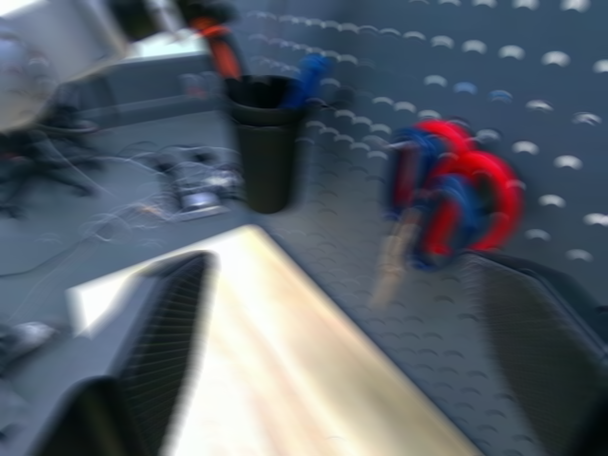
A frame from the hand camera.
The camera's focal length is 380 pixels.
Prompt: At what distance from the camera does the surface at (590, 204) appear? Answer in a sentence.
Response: In this image, the depth of the surface at (590, 204) is roughly 18.7 cm.

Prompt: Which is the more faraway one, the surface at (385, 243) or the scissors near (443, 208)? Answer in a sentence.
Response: Of the surface at (385, 243) and the scissors near (443, 208), the one sitting further away is the surface at (385, 243).

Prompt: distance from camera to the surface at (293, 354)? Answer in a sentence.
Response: The camera is separated from the surface at (293, 354) by 43.0 cm.

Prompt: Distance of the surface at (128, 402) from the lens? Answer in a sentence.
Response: From the look of it, the surface at (128, 402) is 6.0 cm from the camera.

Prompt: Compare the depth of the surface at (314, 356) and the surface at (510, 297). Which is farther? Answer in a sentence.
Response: Comparing the surface at (510, 297) and the surface at (314, 356), the more distant object is the surface at (314, 356).

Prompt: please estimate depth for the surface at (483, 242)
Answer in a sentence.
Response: The surface at (483, 242) sits 22.9 cm from the camera.

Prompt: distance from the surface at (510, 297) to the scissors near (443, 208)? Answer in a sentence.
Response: The distance of the surface at (510, 297) from the scissors near (443, 208) is about 14.2 cm.

